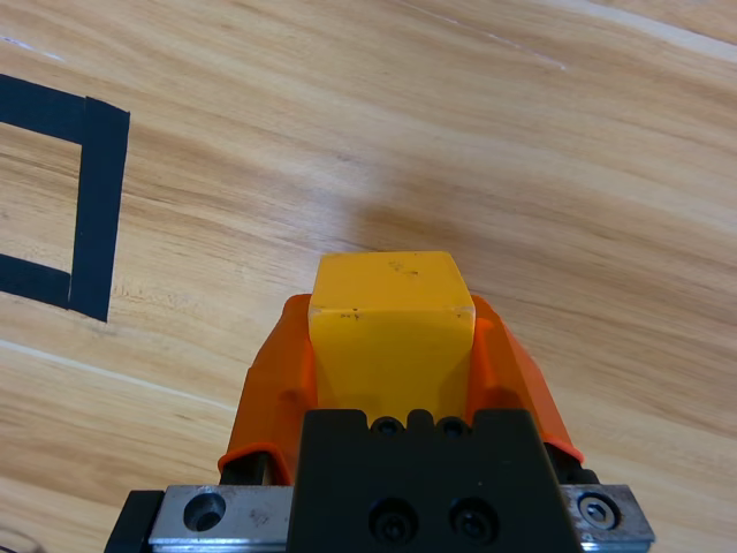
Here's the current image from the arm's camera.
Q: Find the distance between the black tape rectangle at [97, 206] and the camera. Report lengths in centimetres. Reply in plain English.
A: 20.5 cm, roughly.
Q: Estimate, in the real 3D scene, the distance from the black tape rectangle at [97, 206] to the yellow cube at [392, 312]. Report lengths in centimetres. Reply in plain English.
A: Looks like 16.3 cm.
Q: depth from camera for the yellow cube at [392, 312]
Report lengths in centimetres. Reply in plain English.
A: Close to 11.8 cm.
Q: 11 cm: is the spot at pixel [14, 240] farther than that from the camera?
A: yes
